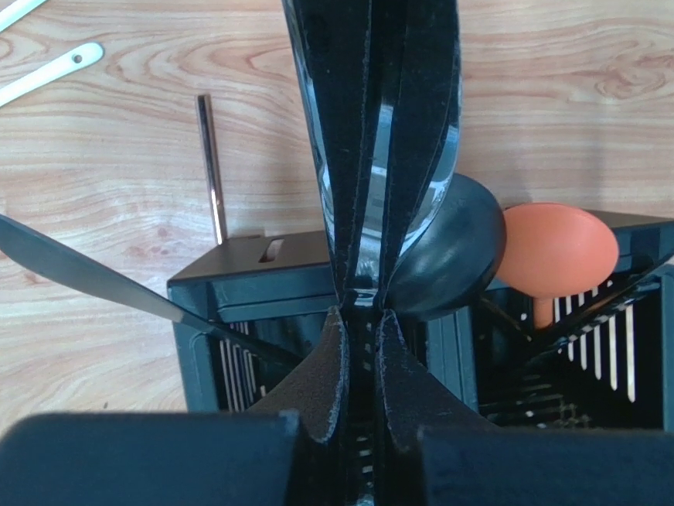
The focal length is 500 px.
Could you figure out which of the spot at pixel <632, 379> and the spot at pixel <28, 26> is farther away?
spot at pixel <28, 26>
which is nearer, the spot at pixel <627, 338> or the spot at pixel <511, 441>
spot at pixel <511, 441>
Does the camera see the spot at pixel <469, 243> at a greater distance than the spot at pixel <5, 40>? (yes/no)
No
Between the spot at pixel <5, 40> and the spot at pixel <654, 111>, how far is it, in meters? Number only.
0.379
How much distance separates the camera from the spot at pixel <654, 111>, in meters? Number only.
0.303
